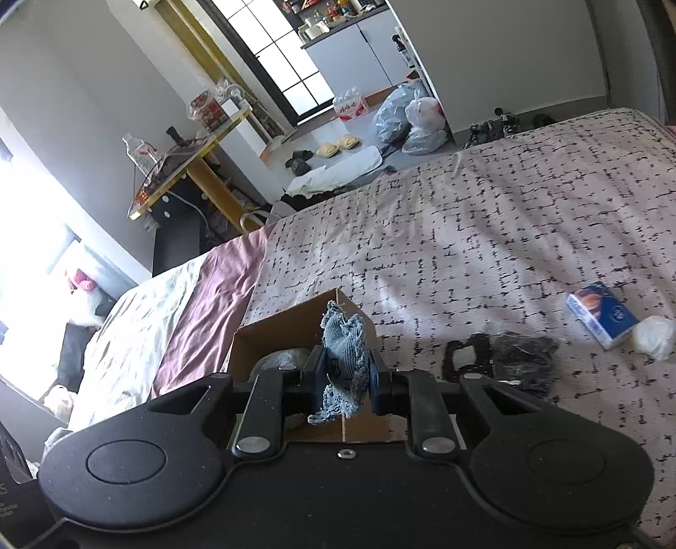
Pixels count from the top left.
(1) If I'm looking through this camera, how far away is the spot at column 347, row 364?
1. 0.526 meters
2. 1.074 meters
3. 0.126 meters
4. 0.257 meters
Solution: 3
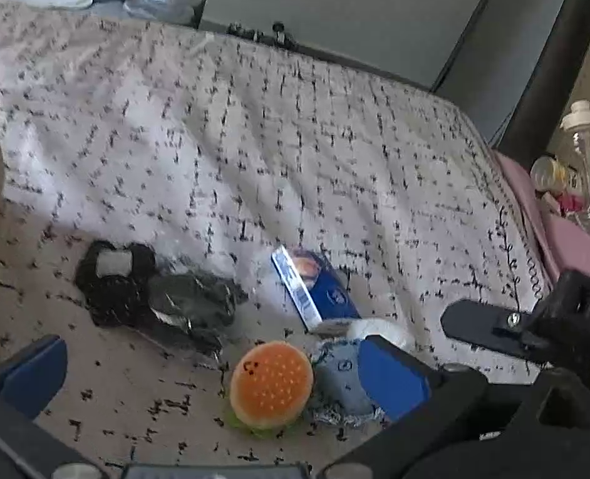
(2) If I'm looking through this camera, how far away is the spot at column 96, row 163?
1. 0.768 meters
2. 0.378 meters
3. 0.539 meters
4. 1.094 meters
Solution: 2
